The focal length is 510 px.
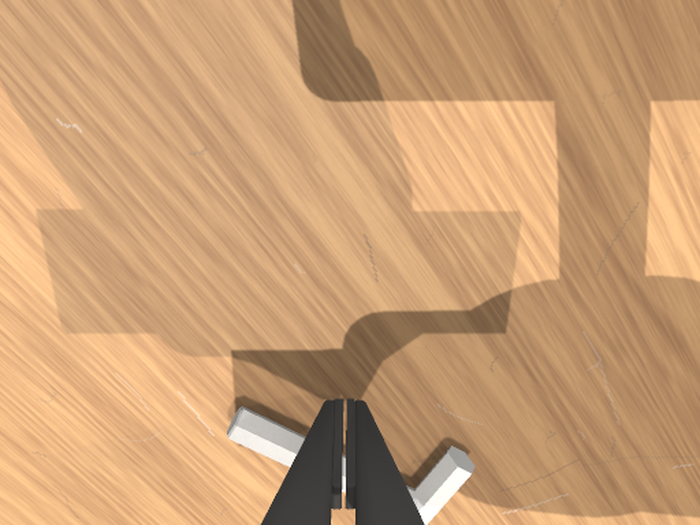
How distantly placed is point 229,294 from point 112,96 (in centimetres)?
4.2

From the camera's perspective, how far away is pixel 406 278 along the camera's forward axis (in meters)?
0.10

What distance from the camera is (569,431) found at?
117mm

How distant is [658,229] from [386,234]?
0.05 meters

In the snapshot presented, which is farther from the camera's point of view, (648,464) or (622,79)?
(648,464)

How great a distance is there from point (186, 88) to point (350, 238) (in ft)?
0.13

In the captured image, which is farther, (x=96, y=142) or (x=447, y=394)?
(x=447, y=394)

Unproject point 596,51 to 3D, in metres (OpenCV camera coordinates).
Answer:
(0.043, -0.037, 0.088)

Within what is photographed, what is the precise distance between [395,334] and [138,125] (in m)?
0.06

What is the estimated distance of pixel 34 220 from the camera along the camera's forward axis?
9.7 cm

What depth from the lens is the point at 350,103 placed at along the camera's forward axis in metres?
0.09

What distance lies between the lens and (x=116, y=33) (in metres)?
0.09

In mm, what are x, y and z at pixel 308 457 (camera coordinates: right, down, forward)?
(-7, 34, 89)

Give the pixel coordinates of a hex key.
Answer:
(290,440)

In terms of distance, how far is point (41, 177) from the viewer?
0.09 metres

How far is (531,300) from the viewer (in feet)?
0.34

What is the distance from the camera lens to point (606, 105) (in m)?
0.09
